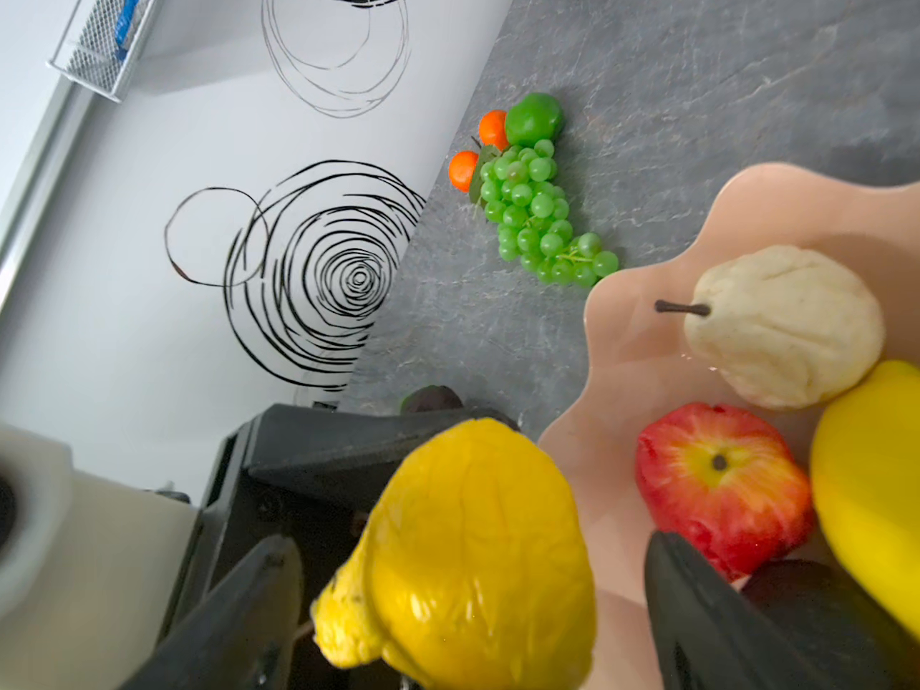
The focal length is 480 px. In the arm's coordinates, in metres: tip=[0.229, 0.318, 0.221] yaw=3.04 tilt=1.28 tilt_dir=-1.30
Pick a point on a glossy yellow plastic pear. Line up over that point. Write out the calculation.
Glossy yellow plastic pear: at (476, 527)
Going straight down, the gripper lands at: (782, 599)
Offset right in the picture ≈ 0.009 m, after correcting for the viewing angle (in raw pixels, the point is left of the landing spot)
Offset up in the picture ≈ 0.004 m
Picture right, in the arm's axes = (cos(yaw), sin(yaw)) = (cos(3.04), sin(3.04)) = (-0.995, 0.101)
Picture up, in the arm's axes = (-sin(yaw), cos(yaw)) = (-0.101, -0.995)
Move = offset right × picture right + offset up × picture up = 0.009 × (-0.995, 0.101) + 0.004 × (-0.101, -0.995) = (-0.009, -0.003) m
Goal = tip + move = (0.229, 0.318) + (-0.009, -0.003) = (0.220, 0.315) m
Distance to move = √((-0.009)² + (-0.003)²) = 0.009 m
Lined up to begin with (within 0.02 m)? 0.009 < 0.02, so yes
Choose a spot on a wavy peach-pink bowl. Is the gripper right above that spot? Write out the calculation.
Wavy peach-pink bowl: at (839, 192)
Going straight down, the gripper lands at: (782, 599)
Offset right in the picture ≈ 0.072 m
Offset up in the picture ≈ 0.138 m
Picture right, in the arm's axes = (cos(yaw), sin(yaw)) = (cos(3.04), sin(3.04)) = (-0.995, 0.101)
Picture up, in the arm's axes = (-sin(yaw), cos(yaw)) = (-0.101, -0.995)
Move = offset right × picture right + offset up × picture up = 0.072 × (-0.995, 0.101) + 0.138 × (-0.101, -0.995) = (-0.086, -0.130) m
Goal = tip + move = (0.229, 0.318) + (-0.086, -0.130) = (0.143, 0.188) m
Distance to move = √((-0.086)² + (-0.130)²) = 0.156 m
Lined up (within 0.02 m)? 0.156 ≥ 0.02, so no
